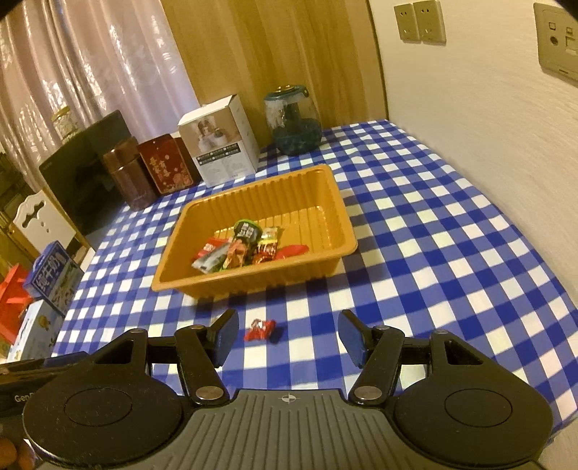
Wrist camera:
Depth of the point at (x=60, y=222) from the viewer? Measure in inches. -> Roughly 45.5 inches.
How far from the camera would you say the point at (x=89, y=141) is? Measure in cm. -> 67.3 centimeters.
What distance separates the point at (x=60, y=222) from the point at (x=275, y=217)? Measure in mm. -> ~1485 millimeters
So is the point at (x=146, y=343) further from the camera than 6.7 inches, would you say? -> no
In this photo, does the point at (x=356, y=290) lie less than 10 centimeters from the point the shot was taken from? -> no
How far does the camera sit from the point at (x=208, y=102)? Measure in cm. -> Depth: 61.5 centimeters.
